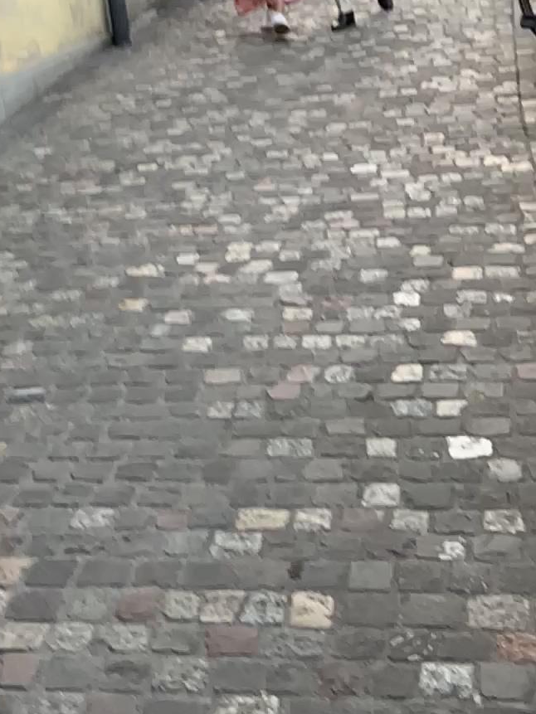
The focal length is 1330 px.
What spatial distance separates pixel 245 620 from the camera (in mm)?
2542

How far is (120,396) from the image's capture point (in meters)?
3.46

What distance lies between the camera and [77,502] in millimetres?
2986

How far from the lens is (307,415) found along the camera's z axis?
3.28 metres

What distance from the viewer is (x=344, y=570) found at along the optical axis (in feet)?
8.72

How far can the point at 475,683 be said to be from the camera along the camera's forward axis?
2.32 meters
